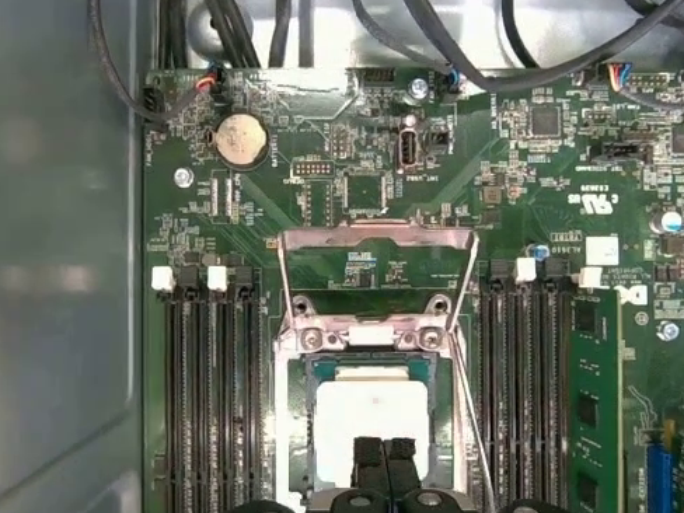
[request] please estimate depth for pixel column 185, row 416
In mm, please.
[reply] 221 mm
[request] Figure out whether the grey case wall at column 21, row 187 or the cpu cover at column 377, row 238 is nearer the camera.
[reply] The grey case wall
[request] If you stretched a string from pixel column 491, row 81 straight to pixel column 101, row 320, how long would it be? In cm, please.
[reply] 16.5 cm
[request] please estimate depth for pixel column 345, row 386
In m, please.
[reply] 0.214 m
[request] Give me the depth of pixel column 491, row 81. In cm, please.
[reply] 20.8 cm
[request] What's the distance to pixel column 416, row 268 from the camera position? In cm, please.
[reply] 22.3 cm
